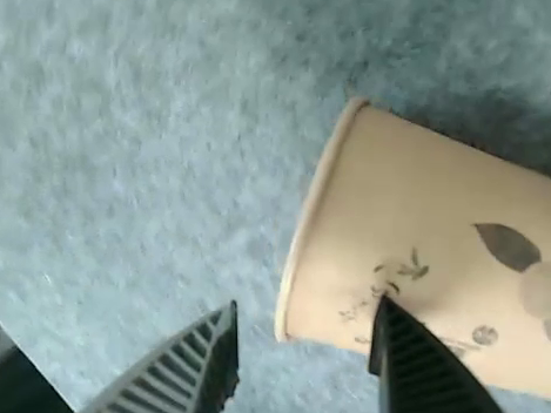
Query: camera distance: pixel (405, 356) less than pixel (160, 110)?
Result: yes
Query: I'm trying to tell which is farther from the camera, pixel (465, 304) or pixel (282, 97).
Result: It would be pixel (282, 97).
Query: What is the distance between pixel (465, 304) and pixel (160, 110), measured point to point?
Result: roughly 0.111 metres
